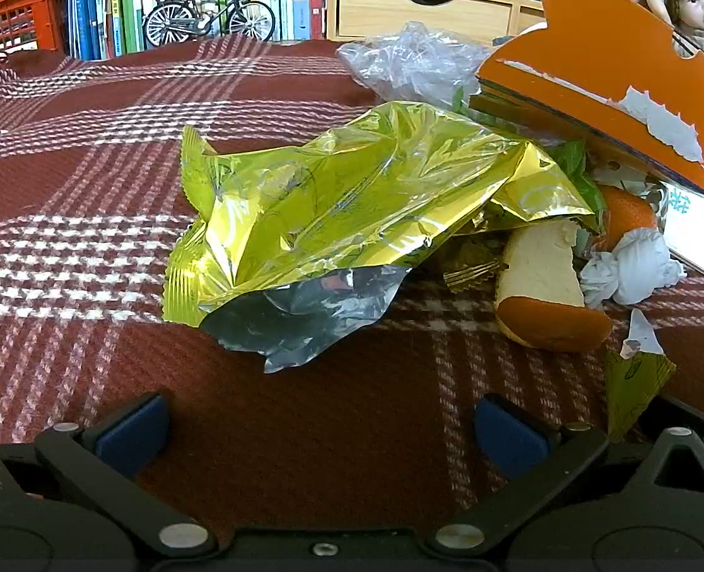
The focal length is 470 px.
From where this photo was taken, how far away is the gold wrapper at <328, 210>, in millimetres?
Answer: 159
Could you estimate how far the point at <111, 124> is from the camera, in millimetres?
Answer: 313
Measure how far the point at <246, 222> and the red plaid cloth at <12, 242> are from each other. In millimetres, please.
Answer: 152
